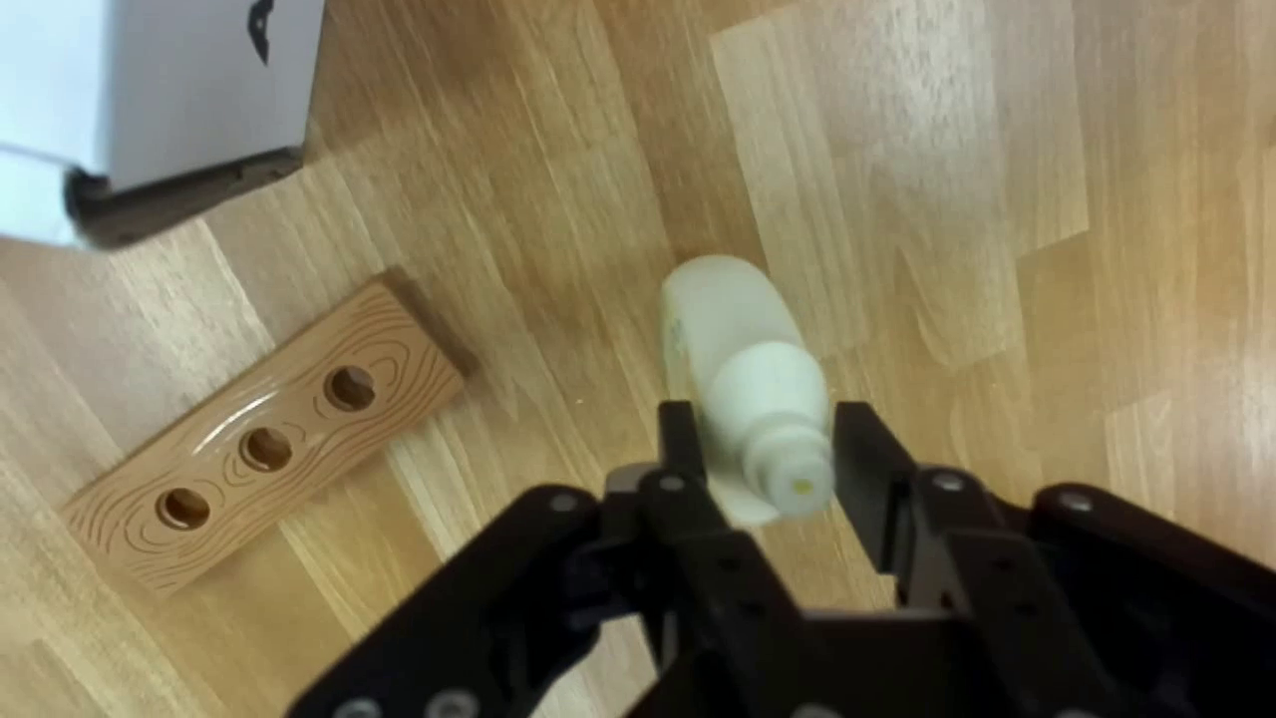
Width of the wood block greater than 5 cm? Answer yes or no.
no

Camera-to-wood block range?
20.4 cm, roughly.

